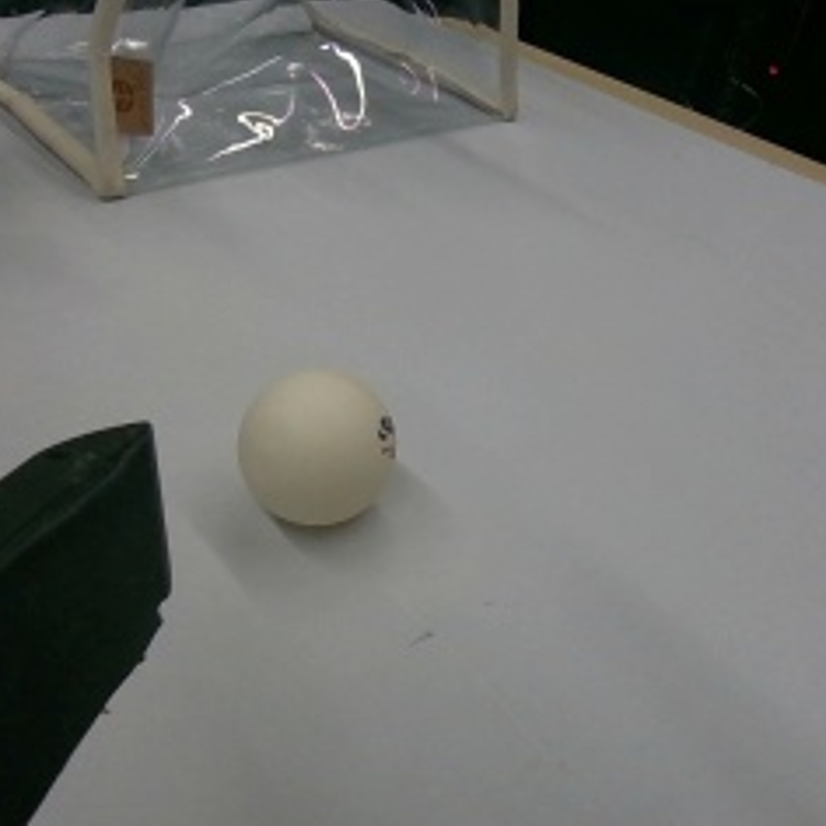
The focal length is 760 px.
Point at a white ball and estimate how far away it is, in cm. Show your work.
Pixel: (316, 446)
Edge pixels: (239, 449), (393, 449)
Size in pixels = 393 − 239 = 154 px
Real size ≈ 3.8 cm
Distance from the camera = focal length × real size ÷ size in pixels = 760 × 3.8 ÷ 154 = 18.8 cm
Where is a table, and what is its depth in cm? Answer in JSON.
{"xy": [705, 337], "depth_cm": 29.9}
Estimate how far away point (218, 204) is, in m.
0.34
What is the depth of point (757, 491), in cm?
23.4
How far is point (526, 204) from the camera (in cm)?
37.5
